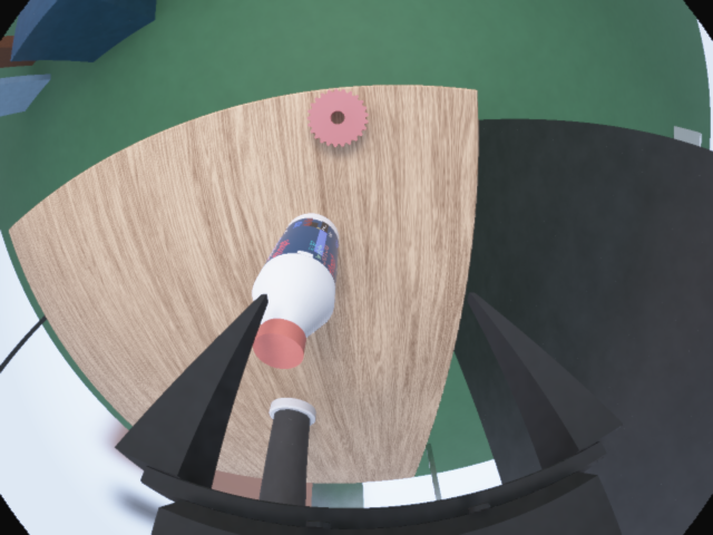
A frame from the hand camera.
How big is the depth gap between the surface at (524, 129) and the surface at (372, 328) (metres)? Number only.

0.176

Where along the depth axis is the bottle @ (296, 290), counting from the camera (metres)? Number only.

0.161

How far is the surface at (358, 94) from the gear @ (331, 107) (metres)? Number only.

0.031

